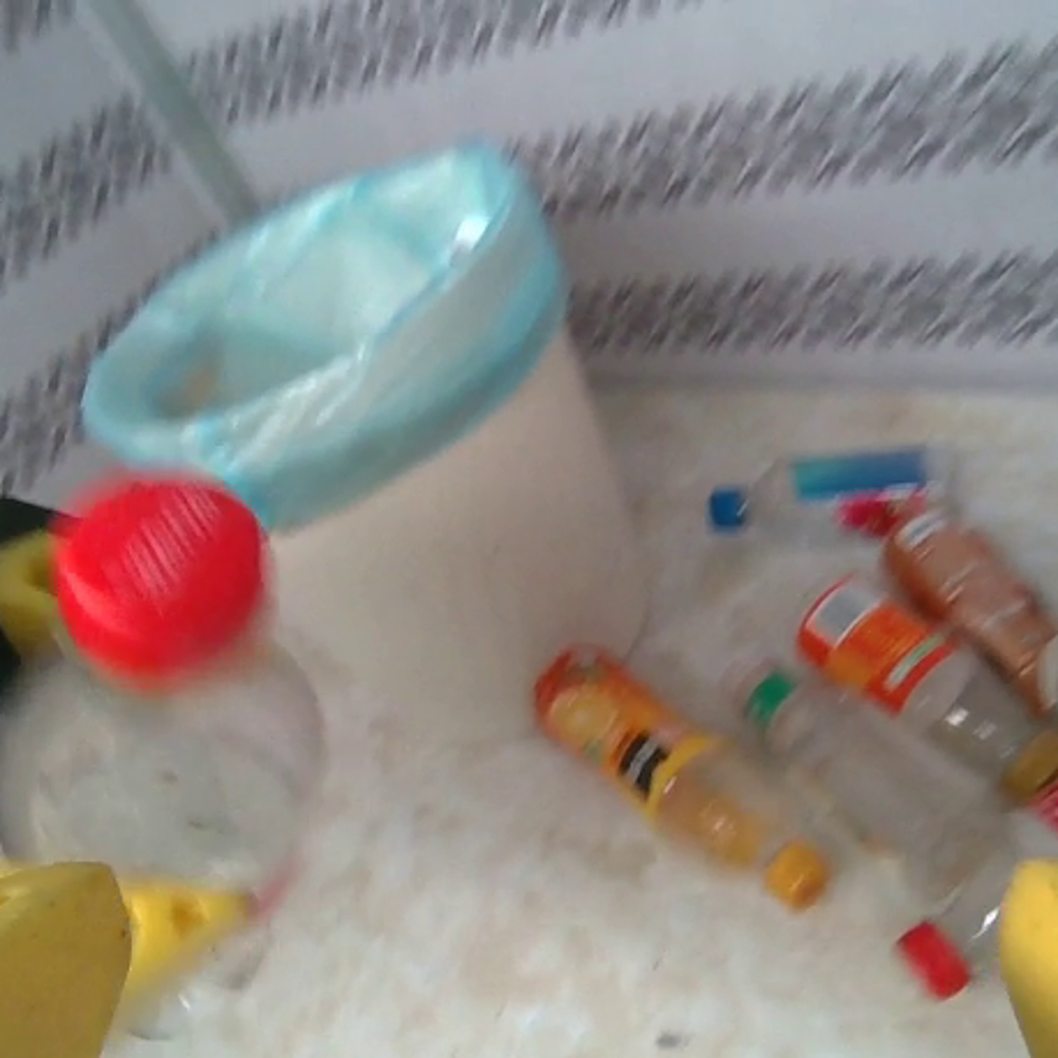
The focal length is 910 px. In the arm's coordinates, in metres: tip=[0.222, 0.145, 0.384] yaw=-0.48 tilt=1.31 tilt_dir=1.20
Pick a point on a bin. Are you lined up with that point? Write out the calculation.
Bin: at (398, 442)
Going straight down, the gripper lands: below the image
Offset right in the image ≈ -0.127 m
Offset up in the image ≈ 0.316 m
Image right, in the arm's axes = (cos(yaw), sin(yaw)) = (cos(-0.48), sin(-0.48)) = (0.887, -0.462)
Image up, in the arm's axes = (-sin(yaw), cos(yaw)) = (0.462, 0.887)
Move = offset right * image right + offset up * image up = -0.127 * (0.887, -0.462) + 0.316 * (0.462, 0.887) = (0.033, 0.339) m
Target = tip + move = (0.222, 0.145) + (0.033, 0.339) = (0.255, 0.484) m
Distance to move = sqrt(0.033^2 + 0.339^2) = 0.341 m
Lined up (within 0.02 m)? 0.341 >= 0.02, so no
